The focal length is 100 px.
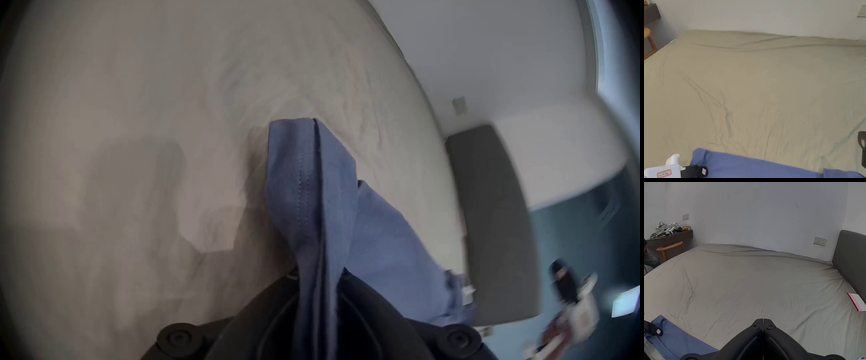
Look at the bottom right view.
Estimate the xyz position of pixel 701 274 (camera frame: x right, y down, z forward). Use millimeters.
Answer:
(-414, 26, 748)

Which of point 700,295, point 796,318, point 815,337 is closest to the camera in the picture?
point 815,337

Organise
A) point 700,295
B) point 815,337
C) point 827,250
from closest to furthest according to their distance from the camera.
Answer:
point 815,337 < point 700,295 < point 827,250

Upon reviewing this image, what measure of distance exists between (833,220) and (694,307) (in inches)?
65.26

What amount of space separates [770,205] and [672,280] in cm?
130.5

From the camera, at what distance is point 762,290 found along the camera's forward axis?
24.75 inches

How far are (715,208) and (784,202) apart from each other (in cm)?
96.5

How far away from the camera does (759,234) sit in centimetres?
134.0

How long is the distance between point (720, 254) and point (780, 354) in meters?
1.180

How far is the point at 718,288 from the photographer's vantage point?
0.621 m

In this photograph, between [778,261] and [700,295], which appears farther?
[778,261]

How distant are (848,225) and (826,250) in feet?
1.575

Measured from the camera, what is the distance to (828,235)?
108.7 cm

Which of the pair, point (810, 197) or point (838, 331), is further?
point (810, 197)

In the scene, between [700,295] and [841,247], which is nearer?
[700,295]

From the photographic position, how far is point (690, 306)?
1.523 ft

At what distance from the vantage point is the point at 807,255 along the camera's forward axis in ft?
4.228

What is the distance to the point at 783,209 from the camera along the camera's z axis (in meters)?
1.121

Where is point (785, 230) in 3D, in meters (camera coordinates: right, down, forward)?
(0.386, -0.530, 1.227)

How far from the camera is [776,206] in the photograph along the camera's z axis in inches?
44.42

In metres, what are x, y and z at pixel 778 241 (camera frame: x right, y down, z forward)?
(0.310, -0.400, 1.314)

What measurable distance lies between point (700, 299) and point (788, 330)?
0.481 meters

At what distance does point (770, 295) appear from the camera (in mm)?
593
